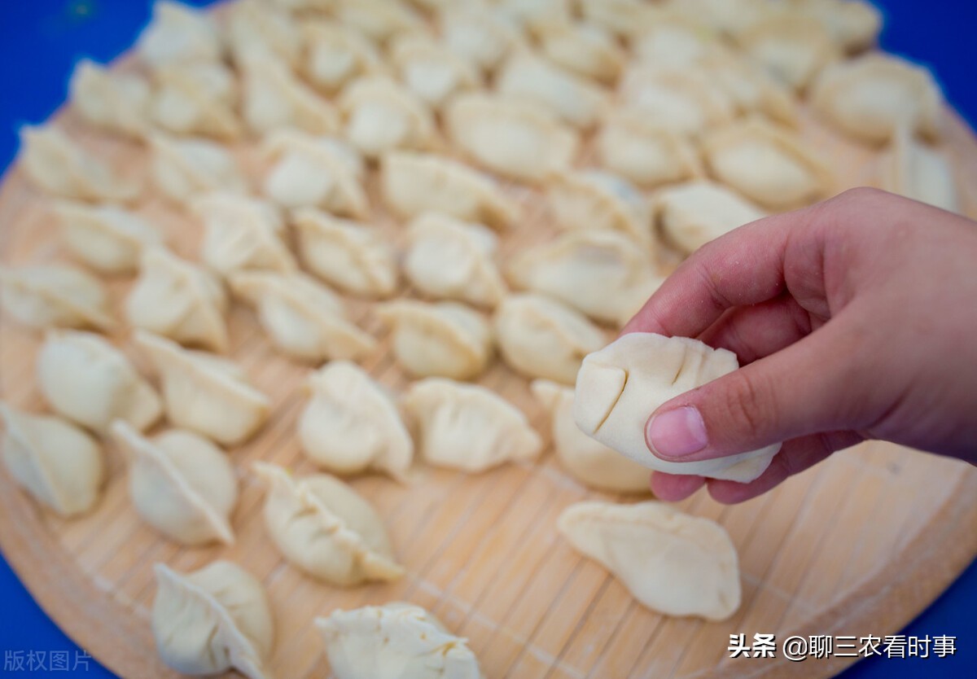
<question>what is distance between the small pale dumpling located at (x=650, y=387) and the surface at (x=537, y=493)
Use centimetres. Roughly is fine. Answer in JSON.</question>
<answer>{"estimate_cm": 12}</answer>
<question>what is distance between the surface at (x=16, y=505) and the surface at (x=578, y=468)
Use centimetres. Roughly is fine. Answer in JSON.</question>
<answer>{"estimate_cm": 21}</answer>
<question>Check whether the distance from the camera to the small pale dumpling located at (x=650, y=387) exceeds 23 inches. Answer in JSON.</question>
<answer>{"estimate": false}</answer>
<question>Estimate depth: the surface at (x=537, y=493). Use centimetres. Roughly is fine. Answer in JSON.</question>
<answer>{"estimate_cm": 41}</answer>
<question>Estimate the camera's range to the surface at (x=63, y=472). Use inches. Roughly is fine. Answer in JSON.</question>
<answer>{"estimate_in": 16}</answer>
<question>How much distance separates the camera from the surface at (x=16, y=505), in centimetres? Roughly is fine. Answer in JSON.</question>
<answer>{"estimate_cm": 40}</answer>
